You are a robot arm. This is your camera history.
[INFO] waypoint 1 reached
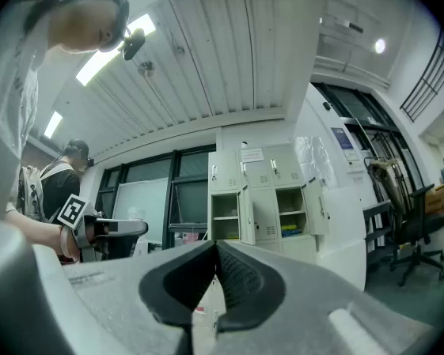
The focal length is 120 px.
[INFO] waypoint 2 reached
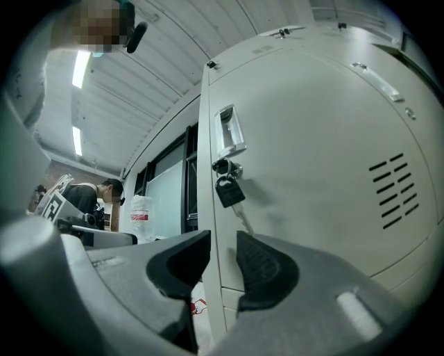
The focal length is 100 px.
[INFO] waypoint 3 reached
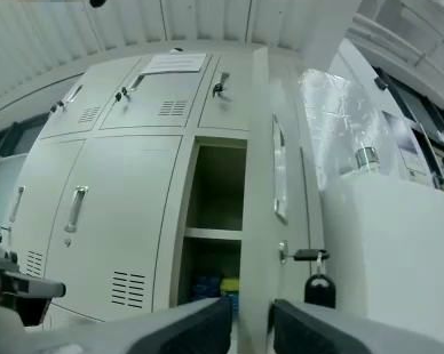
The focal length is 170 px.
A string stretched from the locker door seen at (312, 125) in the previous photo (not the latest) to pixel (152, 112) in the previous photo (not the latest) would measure 237.6 cm.
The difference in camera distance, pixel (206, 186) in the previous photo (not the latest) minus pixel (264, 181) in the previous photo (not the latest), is 4.4 cm.
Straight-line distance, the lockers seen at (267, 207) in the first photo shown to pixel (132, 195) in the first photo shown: 269.8 cm.
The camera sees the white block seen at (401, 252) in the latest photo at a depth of 20.6 cm.
